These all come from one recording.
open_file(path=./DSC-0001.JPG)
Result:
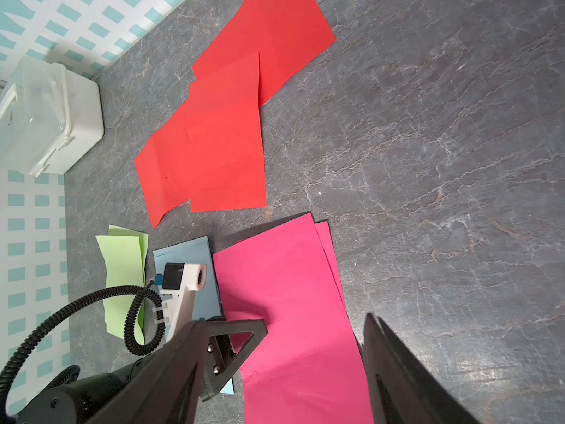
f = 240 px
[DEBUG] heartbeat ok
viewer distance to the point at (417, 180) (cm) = 24.0
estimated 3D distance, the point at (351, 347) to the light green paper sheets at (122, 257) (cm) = 47.5
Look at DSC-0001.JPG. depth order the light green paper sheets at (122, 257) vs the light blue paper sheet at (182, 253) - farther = light green paper sheets
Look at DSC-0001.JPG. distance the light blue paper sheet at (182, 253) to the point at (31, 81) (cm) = 45.3
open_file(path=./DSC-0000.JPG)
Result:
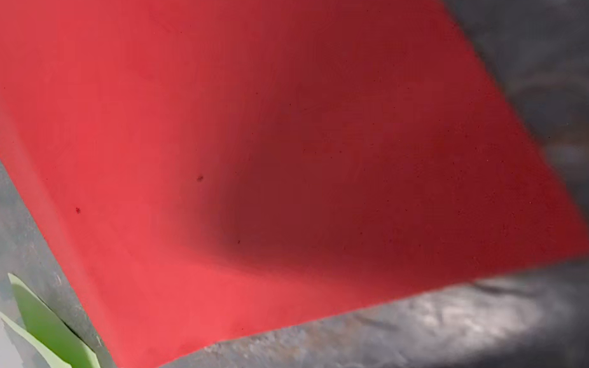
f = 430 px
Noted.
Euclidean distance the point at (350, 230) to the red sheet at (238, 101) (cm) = 2.9
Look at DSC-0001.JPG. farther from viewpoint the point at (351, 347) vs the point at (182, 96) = point at (182, 96)
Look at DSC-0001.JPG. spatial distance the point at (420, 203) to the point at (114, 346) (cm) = 65.1
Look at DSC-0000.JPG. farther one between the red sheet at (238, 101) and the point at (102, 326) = point at (102, 326)
